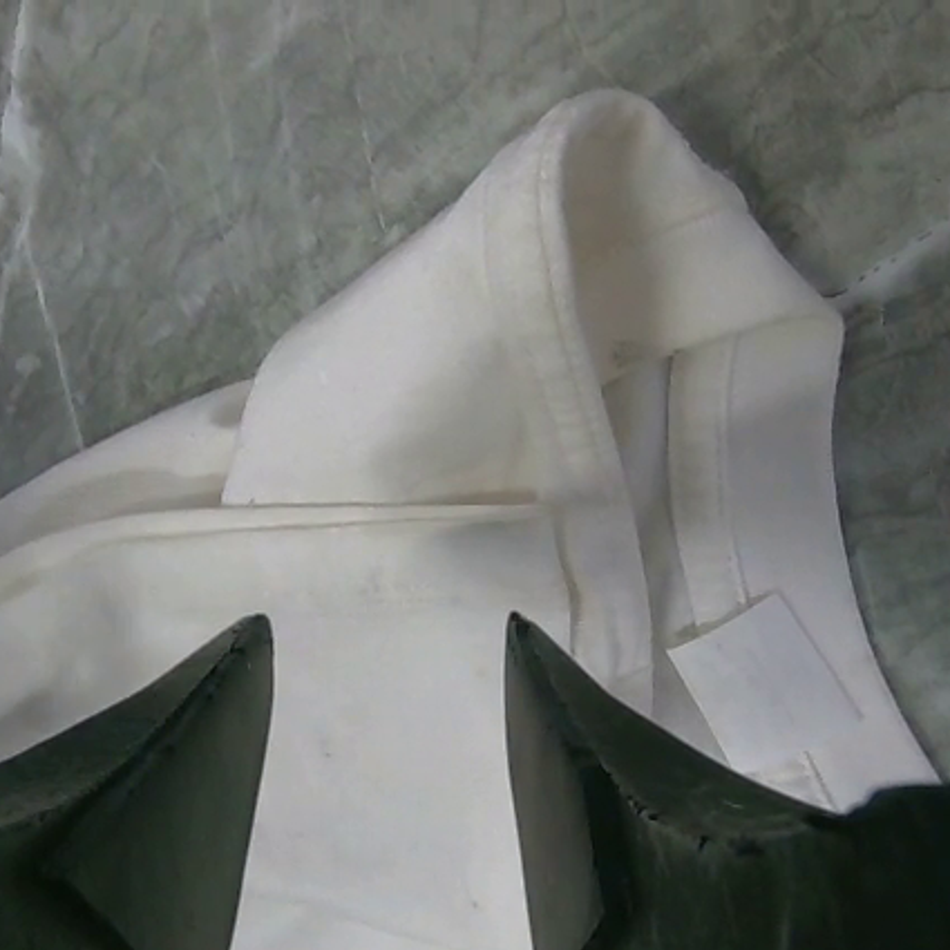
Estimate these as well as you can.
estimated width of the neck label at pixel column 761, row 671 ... 2.6 cm.
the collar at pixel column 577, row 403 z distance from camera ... 14.6 cm.
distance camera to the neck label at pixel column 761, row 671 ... 17.2 cm.
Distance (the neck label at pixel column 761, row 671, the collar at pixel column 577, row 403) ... 6.8 cm.
